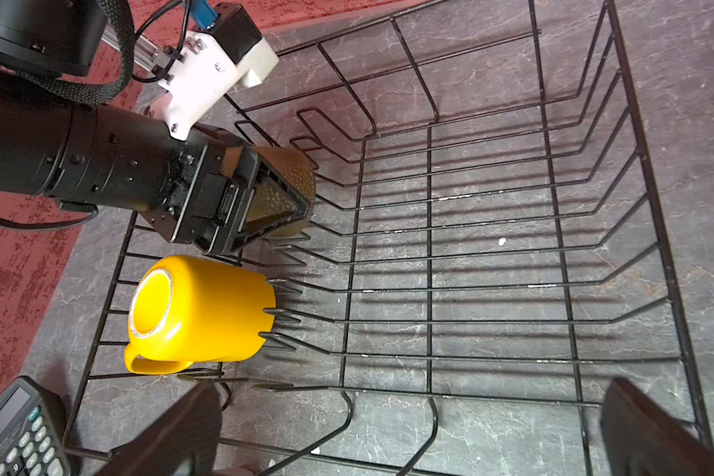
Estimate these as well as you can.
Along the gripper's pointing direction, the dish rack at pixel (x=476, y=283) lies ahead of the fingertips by 211 mm.
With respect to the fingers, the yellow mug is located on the left.
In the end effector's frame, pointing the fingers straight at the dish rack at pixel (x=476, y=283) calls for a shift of 61 mm right and 141 mm down.
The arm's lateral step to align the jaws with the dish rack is 61 mm right.
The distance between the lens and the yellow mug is 315 mm.
